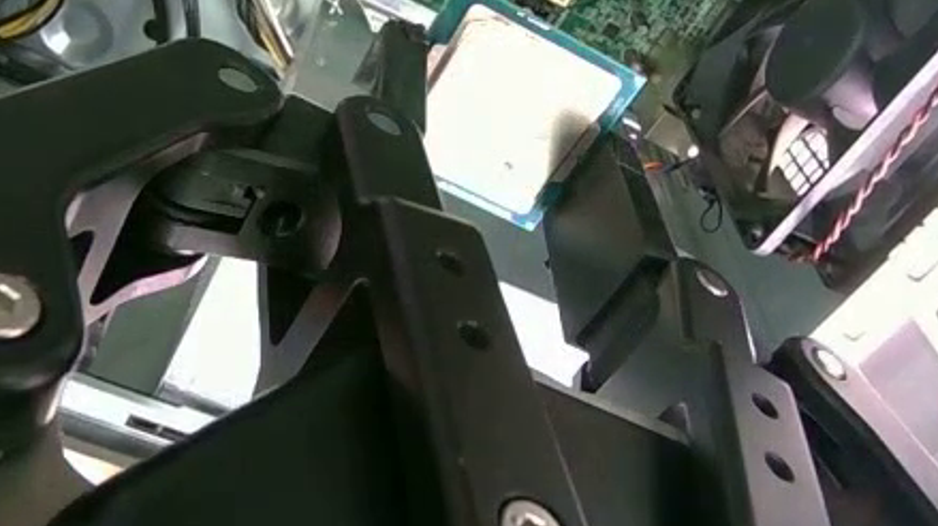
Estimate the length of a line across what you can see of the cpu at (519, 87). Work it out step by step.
Actual size ≈ 3.5 cm
Edges: (461, 195), (552, 28)
Size in the image = √((552 − 461)² + (195 − 28)²) = 190 px
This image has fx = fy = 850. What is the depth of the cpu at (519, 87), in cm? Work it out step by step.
Distance from the camera = focal length × actual size / size in the image = 850 × 3.5 / 190 = 15.7 cm
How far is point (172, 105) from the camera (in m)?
0.097
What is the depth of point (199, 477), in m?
0.064
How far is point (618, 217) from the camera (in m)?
0.137
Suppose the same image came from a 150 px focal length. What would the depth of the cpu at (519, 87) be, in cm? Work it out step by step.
Distance from the camera = focal length × actual size / size in the image = 150 × 3.5 / 190 = 2.8 cm
